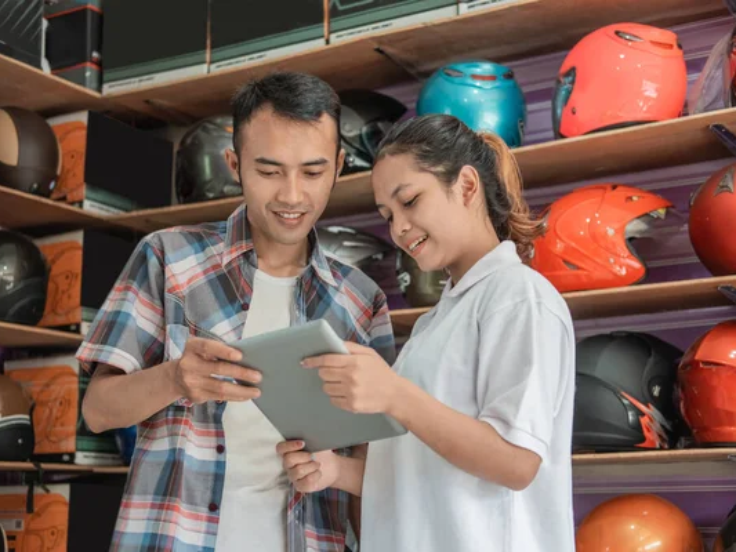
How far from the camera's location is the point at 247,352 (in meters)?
1.61

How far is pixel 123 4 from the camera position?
435 cm

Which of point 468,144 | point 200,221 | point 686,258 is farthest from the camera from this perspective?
point 200,221

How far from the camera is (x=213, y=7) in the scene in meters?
4.15

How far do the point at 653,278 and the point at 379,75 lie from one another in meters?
1.36

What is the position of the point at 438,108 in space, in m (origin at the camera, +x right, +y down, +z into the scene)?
(0.24, -0.58, 3.48)

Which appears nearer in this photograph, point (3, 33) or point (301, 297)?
point (301, 297)

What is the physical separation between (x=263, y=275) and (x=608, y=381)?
1392 millimetres

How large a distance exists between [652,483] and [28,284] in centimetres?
240

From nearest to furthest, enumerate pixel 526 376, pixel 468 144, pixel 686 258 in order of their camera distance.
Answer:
pixel 526 376 < pixel 468 144 < pixel 686 258

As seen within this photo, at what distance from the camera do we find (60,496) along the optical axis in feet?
12.9

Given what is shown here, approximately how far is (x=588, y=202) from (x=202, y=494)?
6.04ft

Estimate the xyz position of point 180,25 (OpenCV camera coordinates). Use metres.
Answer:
(-0.79, -1.05, 4.22)

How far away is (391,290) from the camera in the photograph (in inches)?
157

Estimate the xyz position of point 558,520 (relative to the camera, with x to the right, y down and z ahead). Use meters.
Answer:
(0.31, 0.40, 1.65)

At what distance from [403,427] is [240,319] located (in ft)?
1.91

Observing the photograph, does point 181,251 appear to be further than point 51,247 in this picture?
No

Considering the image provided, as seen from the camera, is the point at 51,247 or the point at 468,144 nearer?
the point at 468,144

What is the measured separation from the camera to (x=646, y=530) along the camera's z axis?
3.02 metres

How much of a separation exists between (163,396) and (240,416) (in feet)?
0.90

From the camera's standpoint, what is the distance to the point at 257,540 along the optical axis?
1.95m

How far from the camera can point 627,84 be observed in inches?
128

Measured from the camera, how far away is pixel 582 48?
337 centimetres
